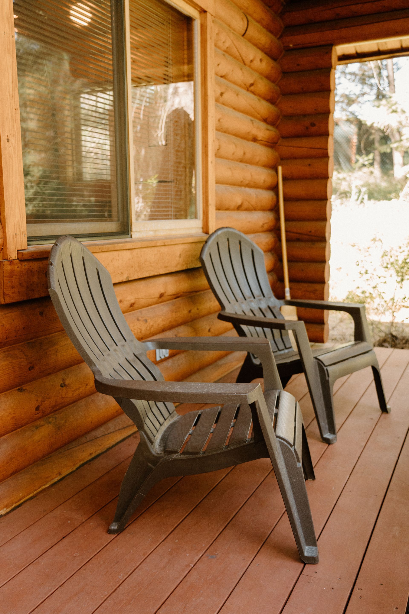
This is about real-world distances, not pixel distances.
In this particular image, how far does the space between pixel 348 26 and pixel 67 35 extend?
2.90m

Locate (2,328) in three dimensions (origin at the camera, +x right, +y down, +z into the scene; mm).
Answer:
(-749, 81, 1920)

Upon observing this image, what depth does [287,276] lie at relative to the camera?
4.71 metres

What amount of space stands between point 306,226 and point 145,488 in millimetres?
3316

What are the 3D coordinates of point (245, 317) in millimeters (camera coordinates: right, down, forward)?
(218, 56, 2754)

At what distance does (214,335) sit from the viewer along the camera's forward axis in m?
3.69

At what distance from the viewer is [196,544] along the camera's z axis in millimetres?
1757

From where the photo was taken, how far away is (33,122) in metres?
2.12

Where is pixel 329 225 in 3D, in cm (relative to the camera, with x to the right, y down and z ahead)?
(111, -72, 461)

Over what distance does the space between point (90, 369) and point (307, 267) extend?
9.97 feet

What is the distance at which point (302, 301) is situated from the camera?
3172mm

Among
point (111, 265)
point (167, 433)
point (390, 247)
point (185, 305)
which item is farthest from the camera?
point (390, 247)

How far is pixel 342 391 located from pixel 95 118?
2.19 metres

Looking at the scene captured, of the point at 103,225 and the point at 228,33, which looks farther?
the point at 228,33

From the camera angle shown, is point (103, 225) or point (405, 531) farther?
point (103, 225)

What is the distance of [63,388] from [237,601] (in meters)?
1.16

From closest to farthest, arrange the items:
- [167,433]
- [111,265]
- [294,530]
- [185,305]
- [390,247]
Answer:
[294,530]
[167,433]
[111,265]
[185,305]
[390,247]

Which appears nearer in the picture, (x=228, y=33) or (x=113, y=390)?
(x=113, y=390)

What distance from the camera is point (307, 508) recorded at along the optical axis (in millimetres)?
1708

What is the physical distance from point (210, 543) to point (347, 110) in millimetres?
8614

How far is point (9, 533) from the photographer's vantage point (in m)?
1.83

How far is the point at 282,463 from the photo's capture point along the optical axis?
1.70m

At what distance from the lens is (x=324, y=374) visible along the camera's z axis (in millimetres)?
2623
